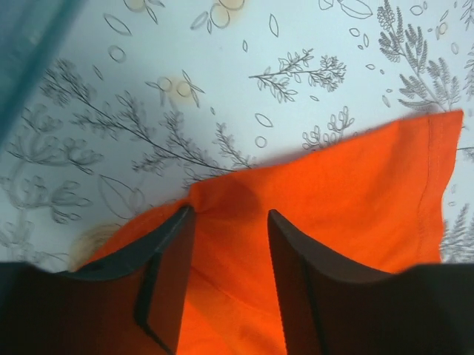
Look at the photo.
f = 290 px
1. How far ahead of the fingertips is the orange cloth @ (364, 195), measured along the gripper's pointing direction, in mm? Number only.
24
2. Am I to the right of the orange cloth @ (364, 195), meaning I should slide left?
no
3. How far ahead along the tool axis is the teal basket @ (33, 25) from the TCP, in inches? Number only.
1.3
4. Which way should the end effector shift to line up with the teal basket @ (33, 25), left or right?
left
